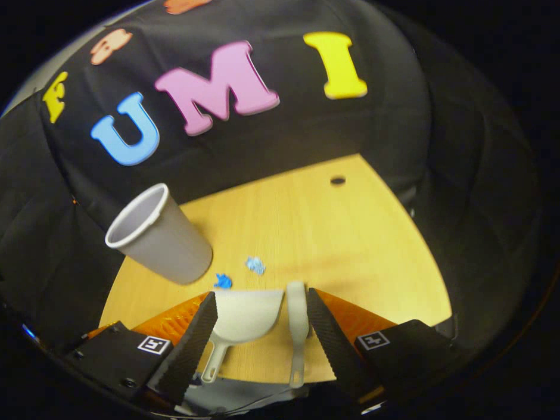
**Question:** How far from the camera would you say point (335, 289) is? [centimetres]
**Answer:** 28.0 centimetres

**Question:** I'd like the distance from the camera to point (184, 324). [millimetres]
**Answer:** 76 millimetres

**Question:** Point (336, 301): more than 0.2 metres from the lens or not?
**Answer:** No

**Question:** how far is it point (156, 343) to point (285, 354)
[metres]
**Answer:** 0.251 metres

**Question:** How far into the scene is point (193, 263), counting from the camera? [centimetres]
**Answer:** 34.3 centimetres

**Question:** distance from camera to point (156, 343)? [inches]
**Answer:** 2.0 inches

